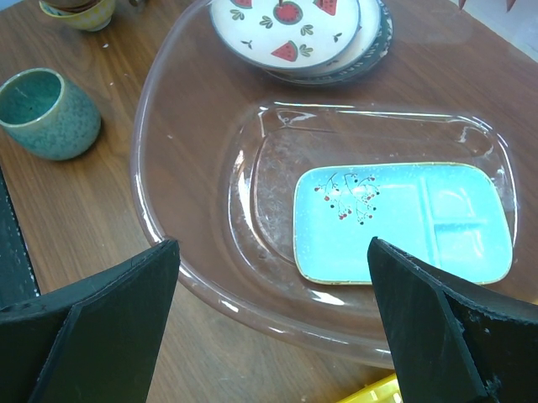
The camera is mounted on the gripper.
If the grey-teal mug were slid left in the camera's view with the gripper held still, would the two get closer? Answer: No.
After a pan to centre the grey-teal mug that goes twice as far as needed, on which side of centre does the grey-teal mug end up, left or right? Answer: Right.
